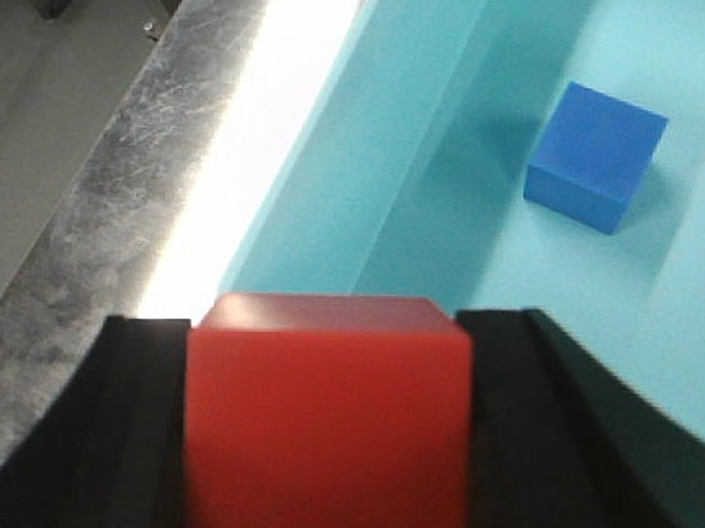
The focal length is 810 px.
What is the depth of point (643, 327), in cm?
27.6
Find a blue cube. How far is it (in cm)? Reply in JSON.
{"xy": [594, 151], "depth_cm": 27.1}
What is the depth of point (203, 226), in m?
0.321
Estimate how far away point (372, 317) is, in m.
0.101
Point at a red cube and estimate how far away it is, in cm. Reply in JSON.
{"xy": [329, 402], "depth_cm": 9.1}
